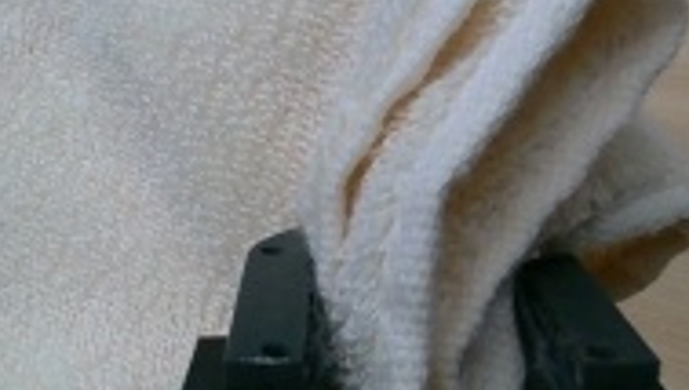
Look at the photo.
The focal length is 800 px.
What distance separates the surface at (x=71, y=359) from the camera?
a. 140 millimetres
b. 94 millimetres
b. 94 millimetres
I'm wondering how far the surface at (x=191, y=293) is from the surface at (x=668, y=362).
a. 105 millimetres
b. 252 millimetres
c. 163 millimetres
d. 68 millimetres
c. 163 millimetres
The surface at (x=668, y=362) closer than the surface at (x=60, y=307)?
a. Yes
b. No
b. No
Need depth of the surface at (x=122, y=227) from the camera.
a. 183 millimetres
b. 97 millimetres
b. 97 millimetres
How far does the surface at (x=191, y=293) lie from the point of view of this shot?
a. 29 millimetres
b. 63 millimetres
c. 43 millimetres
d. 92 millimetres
d. 92 millimetres
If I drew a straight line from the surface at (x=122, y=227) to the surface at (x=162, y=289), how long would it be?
10 millimetres
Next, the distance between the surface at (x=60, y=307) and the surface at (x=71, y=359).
7 millimetres
